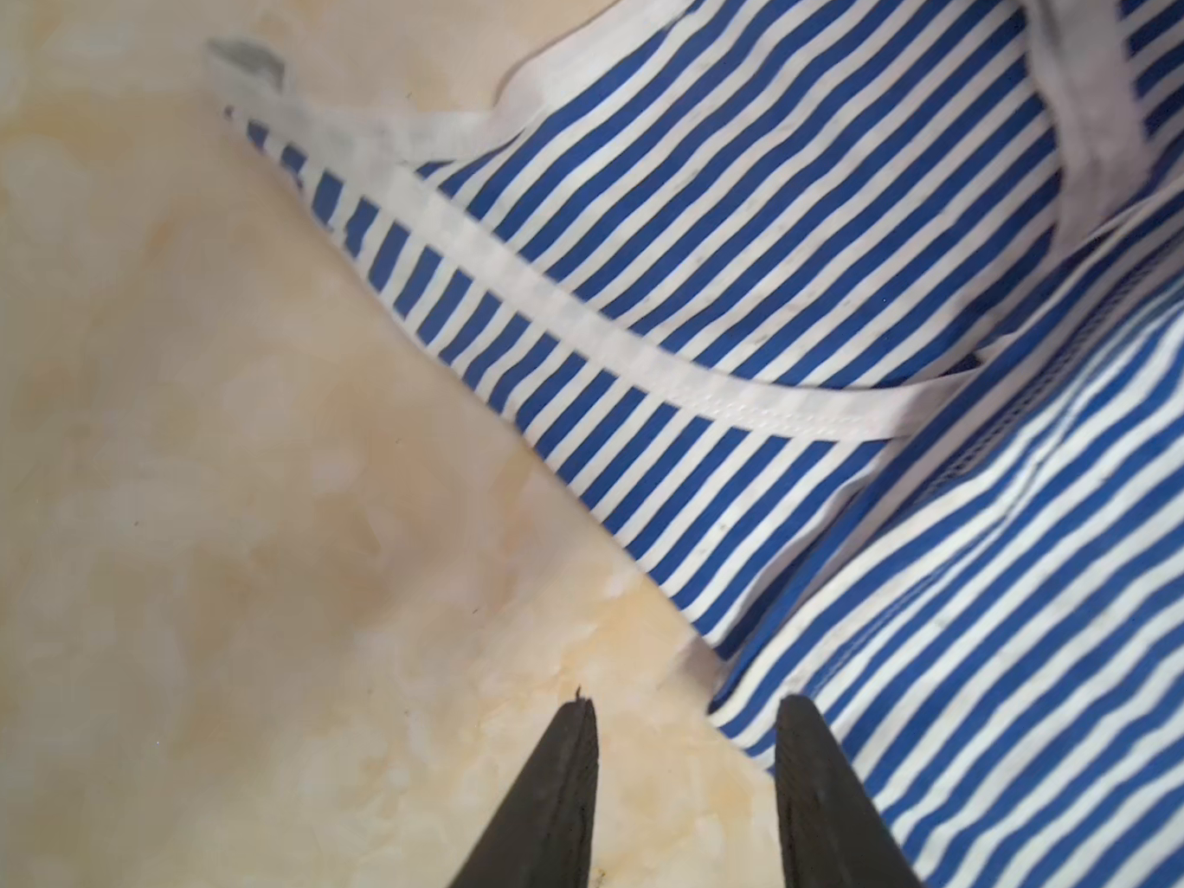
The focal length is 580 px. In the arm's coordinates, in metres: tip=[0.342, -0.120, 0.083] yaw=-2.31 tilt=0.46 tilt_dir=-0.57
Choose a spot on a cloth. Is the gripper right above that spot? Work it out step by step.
Cloth: pixel (899, 259)
Where the gripper would land: (695, 590)
Gap right in the image ≈ 0.059 m
Gap up in the image ≈ 0.089 m
Image right, in the arm's axes = (cos(yaw), sin(yaw)) = (cos(-2.31), sin(-2.31)) = (-0.674, -0.739)
Image up, in the arm's axes = (-sin(yaw), cos(yaw)) = (0.739, -0.674)
Move = gap right * image right + gap up * image up = 0.059 * (-0.674, -0.739) + 0.089 * (0.739, -0.674) = (0.026, -0.104) m
Target = tip + move = (0.342, -0.120) + (0.026, -0.104) = (0.368, -0.224) m
Length of the move = sqrt(0.026^2 + (-0.104)^2) = 0.107 m
Lined up (within 0.02 m)? 0.107 >= 0.02, so no
